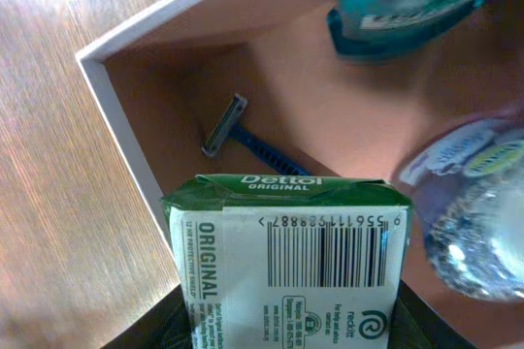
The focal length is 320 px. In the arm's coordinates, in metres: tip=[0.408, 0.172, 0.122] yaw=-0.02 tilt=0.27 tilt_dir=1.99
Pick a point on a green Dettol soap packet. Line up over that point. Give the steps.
Green Dettol soap packet: at (288, 262)
Going straight down, the gripper lands at: (279, 289)
Error right in the picture ~ 0.005 m
Error up in the picture ~ 0.021 m
Picture right, in the arm's axes = (cos(yaw), sin(yaw)) = (cos(-0.02), sin(-0.02)) = (1.000, -0.020)
Picture up, in the arm's axes = (-sin(yaw), cos(yaw)) = (0.020, 1.000)
Move = error right * picture right + error up * picture up = 0.005 * (1.000, -0.020) + 0.021 * (0.020, 1.000) = (0.005, 0.021) m
Target = tip + move = (0.408, 0.172) + (0.005, 0.021) = (0.413, 0.193) m
Distance to move = sqrt(0.005**2 + 0.021**2) = 0.022 m
Lined up before moving (within 0.02 m)? 0.022 >= 0.02, so no
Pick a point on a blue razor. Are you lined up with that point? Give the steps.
Blue razor: at (240, 137)
Going straight down, the gripper lands at: (279, 289)
Error right in the picture ~ -0.043 m
Error up in the picture ~ 0.036 m
Picture right, in the arm's axes = (cos(yaw), sin(yaw)) = (cos(-0.02), sin(-0.02)) = (1.000, -0.020)
Picture up, in the arm's axes = (-sin(yaw), cos(yaw)) = (0.020, 1.000)
Move = error right * picture right + error up * picture up = -0.043 * (1.000, -0.020) + 0.036 * (0.020, 1.000) = (-0.042, 0.037) m
Target = tip + move = (0.408, 0.172) + (-0.042, 0.037) = (0.366, 0.209) m
Distance to move = sqrt((-0.042)**2 + 0.037**2) = 0.056 m
Lined up (within 0.02 m)? 0.056 >= 0.02, so no
